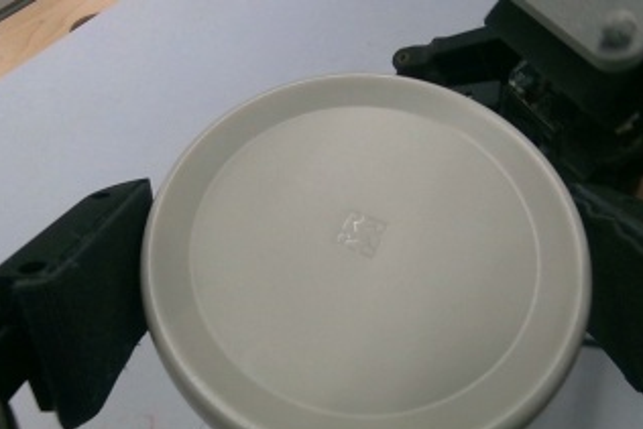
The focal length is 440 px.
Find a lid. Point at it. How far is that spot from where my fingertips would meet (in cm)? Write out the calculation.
Where the fingertips would meet: pixel (349, 225), depth ≈ 10.8 cm
Lid: pixel (367, 269), depth ≈ 8.0 cm
Ahead = object depth - fingertip depth = 8.0 - 10.8 = -2.8 cm
Right of the fingertips ≈ 0.2 cm
Down from the fingertips ≈ 0.9 cm
Total distance = sqrt(ahead^2 + right^2 + down^2) = sqrt((-2.8)^2 + 0.2^2 + 0.9^2) = 2.9 cm
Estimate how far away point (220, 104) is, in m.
0.332
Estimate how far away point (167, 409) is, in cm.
21.9
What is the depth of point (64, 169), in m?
0.301
